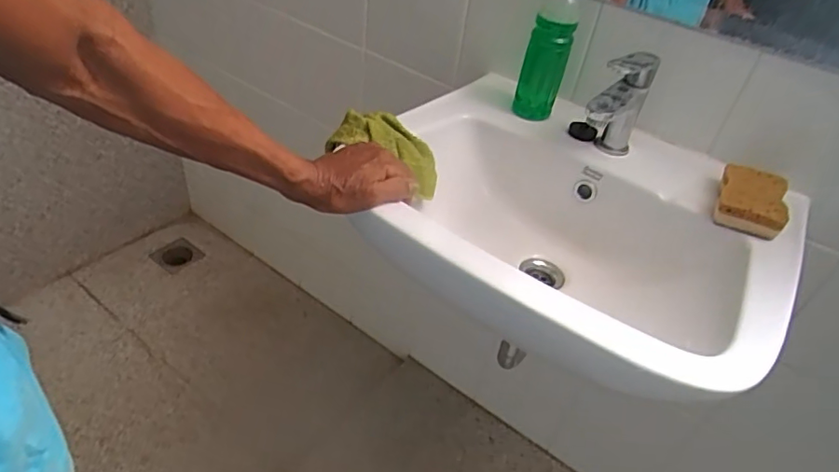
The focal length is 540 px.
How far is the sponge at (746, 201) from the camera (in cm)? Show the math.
Edge pixels: (717, 196), (789, 217)
Physical span: about 8.8 cm
Apparent span = sqrt((789 - 717)^2 + (217 - 196)^2) = 75 px
Depth = focal length * physical span / apparent span = 540 * 8.8 / 75 = 63.4 cm
